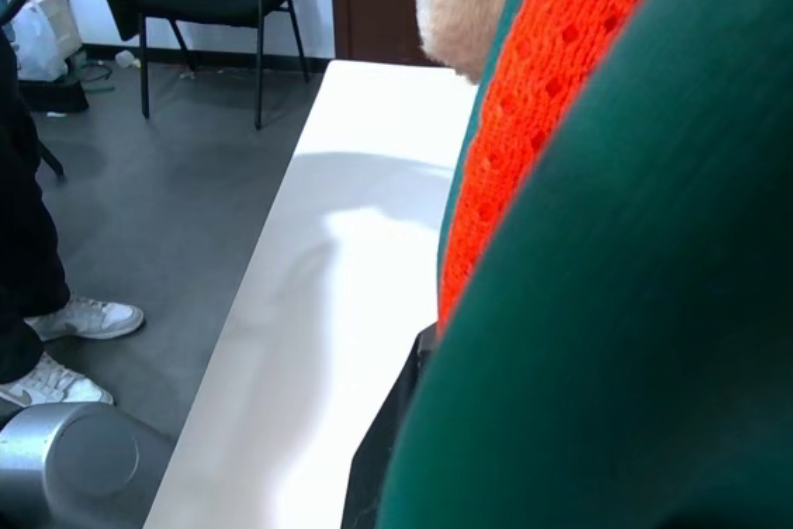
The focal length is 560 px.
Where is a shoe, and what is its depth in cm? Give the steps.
Location: (86, 318)
Edges: (83, 298), (85, 337)
Size in the image = sqrt((85 - 83)^2 + (337 - 298)^2) = 39 px
True size: about 8.6 cm
Depth = focal length * true size / size in the image = 560 * 8.6 / 39 = 123.5 cm
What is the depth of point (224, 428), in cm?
30.1
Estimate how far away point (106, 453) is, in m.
0.337
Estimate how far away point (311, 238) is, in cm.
42.0
